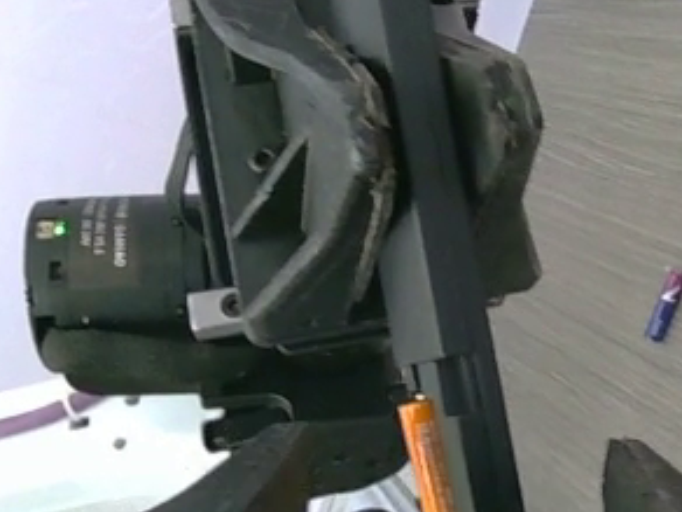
Prompt: What distance is the spot at pixel (89,333) from the camera at?
Response: approx. 11.3 inches

Prompt: Which is nearer to the camera, would you say: the spot at pixel (655,316) or the spot at pixel (454,508)?
Response: the spot at pixel (454,508)

Prompt: What is the depth value of the spot at pixel (115,288)?
Response: approx. 11.1 inches

Prompt: Report the depth value at the spot at pixel (64,190).
Response: approx. 29.2 inches

Prompt: What's the depth to the spot at pixel (409,104)?
Response: approx. 5.6 inches

Prompt: The spot at pixel (477,101) is how far from the camera?
Response: approx. 5.4 inches

Prompt: The spot at pixel (409,104) is how far from the spot at pixel (477,101)?
Response: approx. 0.4 inches

